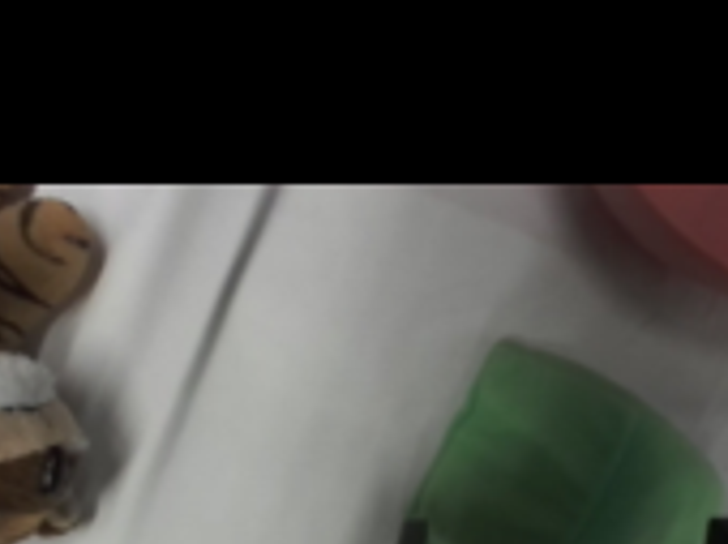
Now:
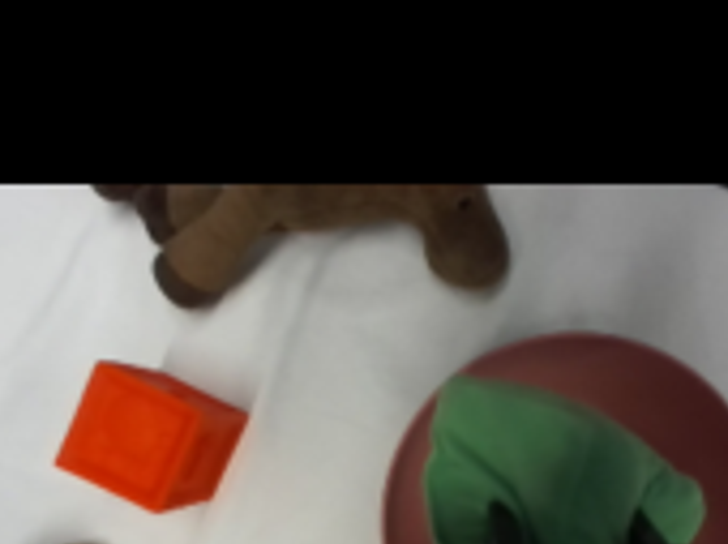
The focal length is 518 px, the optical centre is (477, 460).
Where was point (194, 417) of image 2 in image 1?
out of view
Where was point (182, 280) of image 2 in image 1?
out of view
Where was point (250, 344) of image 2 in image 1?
out of view
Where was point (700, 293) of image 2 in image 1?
out of view
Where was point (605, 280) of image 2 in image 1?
out of view
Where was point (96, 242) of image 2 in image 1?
out of view
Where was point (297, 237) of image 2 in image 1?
out of view
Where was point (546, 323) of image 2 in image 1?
out of view
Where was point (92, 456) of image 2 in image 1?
out of view
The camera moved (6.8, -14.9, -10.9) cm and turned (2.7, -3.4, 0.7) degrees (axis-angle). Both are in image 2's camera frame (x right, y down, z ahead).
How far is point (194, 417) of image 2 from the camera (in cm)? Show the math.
Match in image 1: out of view, so can't triangulate
Depth by eye ≈ 24.8 cm
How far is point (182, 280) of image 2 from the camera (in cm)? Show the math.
Match in image 1: out of view, so can't triangulate
Depth by eye ≈ 26.8 cm
